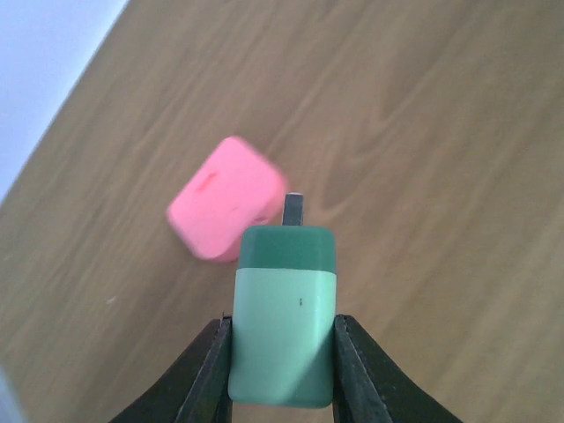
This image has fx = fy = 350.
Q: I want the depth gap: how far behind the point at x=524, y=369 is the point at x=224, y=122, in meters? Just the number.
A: 0.101
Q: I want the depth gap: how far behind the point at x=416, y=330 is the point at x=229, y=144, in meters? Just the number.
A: 0.053
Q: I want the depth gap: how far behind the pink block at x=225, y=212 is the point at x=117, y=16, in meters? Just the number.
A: 0.135
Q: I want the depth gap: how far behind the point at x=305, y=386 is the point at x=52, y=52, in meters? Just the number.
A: 0.231
